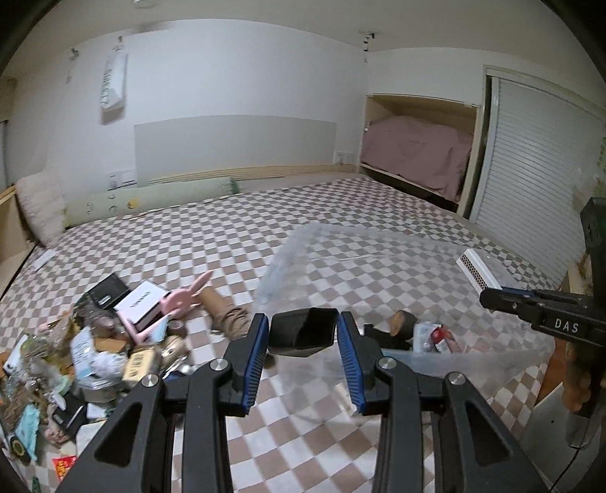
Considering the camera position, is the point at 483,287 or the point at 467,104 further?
the point at 467,104

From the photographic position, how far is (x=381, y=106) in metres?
1.401

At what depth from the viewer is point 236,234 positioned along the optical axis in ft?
2.513

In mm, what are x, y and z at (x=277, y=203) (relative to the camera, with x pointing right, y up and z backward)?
(-113, 188, -1028)

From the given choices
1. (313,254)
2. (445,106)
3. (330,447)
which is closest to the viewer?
(330,447)

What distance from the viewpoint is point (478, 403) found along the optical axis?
4.7cm

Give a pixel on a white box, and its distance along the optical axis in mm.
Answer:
(142, 303), 393 mm

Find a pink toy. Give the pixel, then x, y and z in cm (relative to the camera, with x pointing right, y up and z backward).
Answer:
[184,299], at (-23.4, -10.3, -41.9)

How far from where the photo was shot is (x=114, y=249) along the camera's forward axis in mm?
623

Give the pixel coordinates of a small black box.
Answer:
(305, 332)

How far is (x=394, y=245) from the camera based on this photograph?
38.2cm

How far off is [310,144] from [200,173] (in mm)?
668

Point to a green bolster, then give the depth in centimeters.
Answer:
(150, 198), 90.1 centimeters

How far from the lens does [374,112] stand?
140.1 centimetres

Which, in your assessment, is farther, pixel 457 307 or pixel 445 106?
pixel 445 106

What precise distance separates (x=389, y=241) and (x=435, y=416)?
34.1 centimetres

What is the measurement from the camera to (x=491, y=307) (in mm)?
152

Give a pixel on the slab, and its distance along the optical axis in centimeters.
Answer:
(477, 271), 17.3 centimeters

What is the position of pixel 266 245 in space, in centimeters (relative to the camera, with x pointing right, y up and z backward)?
(-11.2, 0.4, -72.1)

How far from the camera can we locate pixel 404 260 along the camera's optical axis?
0.397 m

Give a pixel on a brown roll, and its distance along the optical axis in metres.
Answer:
(226, 315), 0.394 metres

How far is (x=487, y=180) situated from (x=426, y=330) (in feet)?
3.106

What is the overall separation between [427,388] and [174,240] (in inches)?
31.46
